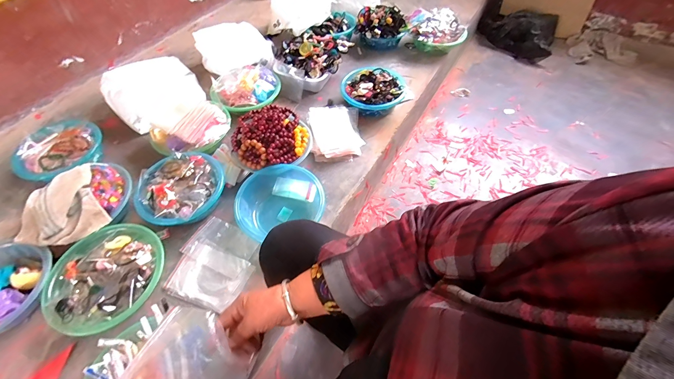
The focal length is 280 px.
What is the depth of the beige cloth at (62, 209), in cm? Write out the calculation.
Endpoints: (13, 239), (98, 201)
Physical size ≈ 22.6 cm
Size in the image = √((98 - 13)² + (239 - 201)²) = 93 px
Distance = focal length × physical size / size in the image = 280 × 22.6 / 93 = 68.0 cm
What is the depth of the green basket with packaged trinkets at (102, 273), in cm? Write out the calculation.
Endpoints: (45, 318), (161, 240)
Physical size ≈ 31.8 cm
Size in the image = √((161 - 45)² + (318 - 240)²) = 140 px
Distance = focal length × physical size / size in the image = 280 × 31.8 / 140 = 63.6 cm
